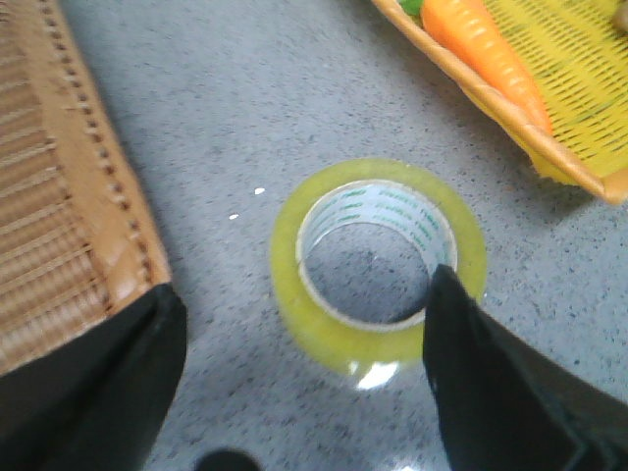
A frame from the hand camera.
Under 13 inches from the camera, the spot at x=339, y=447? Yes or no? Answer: yes
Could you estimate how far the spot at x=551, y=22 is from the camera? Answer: Estimated at 37.0 centimetres.
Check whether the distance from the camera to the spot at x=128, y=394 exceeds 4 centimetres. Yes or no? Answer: yes
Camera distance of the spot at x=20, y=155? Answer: Estimated at 30.9 centimetres.
